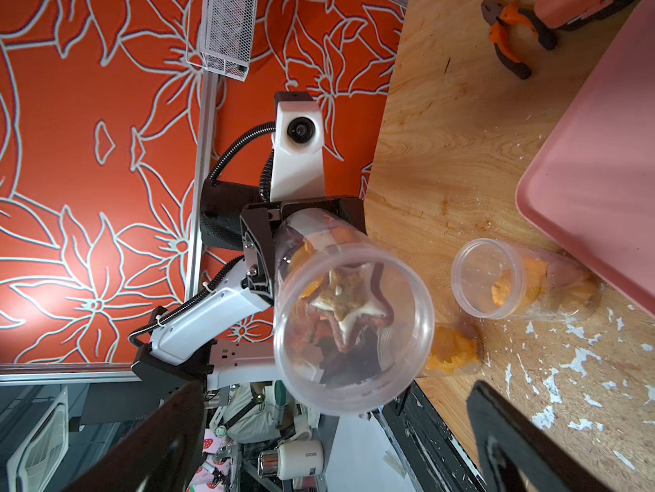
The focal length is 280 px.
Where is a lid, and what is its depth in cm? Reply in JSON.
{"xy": [476, 262], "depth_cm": 26.3}
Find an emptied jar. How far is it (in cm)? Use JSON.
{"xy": [525, 291], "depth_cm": 21.7}
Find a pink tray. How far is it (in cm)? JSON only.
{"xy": [629, 181], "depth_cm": 24.3}
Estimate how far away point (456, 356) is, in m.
0.35
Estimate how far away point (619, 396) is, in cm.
23.4
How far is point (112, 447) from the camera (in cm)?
6.8
